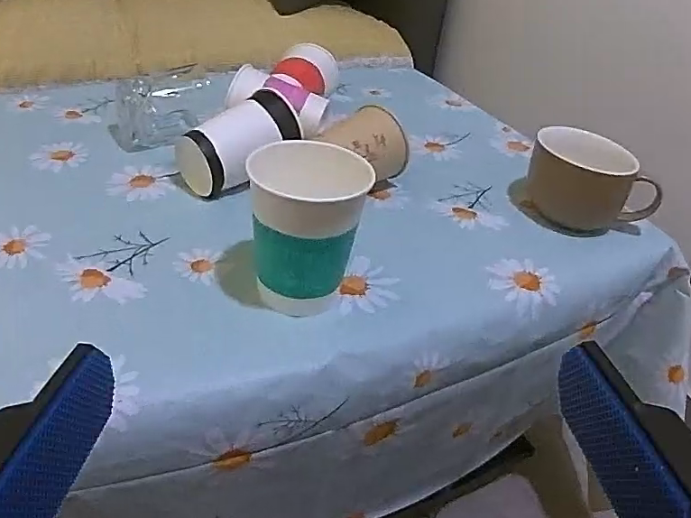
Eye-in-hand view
> What camera-frame translation would place the teal-banded paper cup at column 308, row 187 exactly where the beige mug at column 579, row 174 is (left/right, up/down, forward/back)?
right 22.0 cm, up 1.3 cm, forward 11.8 cm
> From the camera's point of view, does the teal-banded paper cup at column 308, row 187 need to move closer or farther to get to the brown paper cup at column 373, row 134?
farther
> To reach the brown paper cup at column 373, row 134, which way would the beige mug need to slide across the image, right or left?
left
